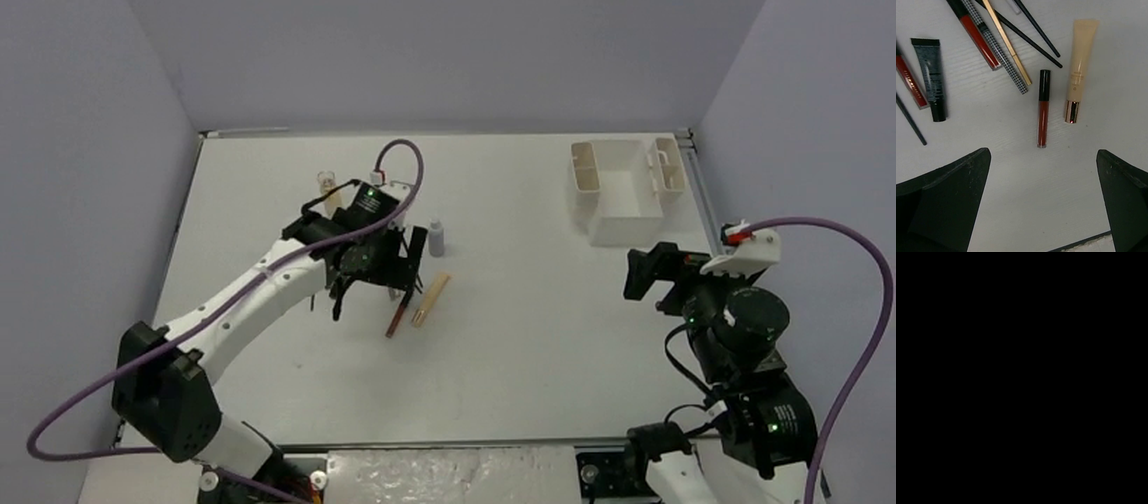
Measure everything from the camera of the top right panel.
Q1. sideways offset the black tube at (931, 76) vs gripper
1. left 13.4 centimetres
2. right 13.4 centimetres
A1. 1.

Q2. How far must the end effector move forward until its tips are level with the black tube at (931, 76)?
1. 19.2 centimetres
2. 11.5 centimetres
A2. 2.

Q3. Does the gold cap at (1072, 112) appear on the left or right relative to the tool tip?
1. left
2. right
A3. 2.

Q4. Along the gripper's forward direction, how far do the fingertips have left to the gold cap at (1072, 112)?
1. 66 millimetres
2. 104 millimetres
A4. 2.

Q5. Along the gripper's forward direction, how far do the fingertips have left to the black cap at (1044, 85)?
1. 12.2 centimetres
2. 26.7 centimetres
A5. 1.

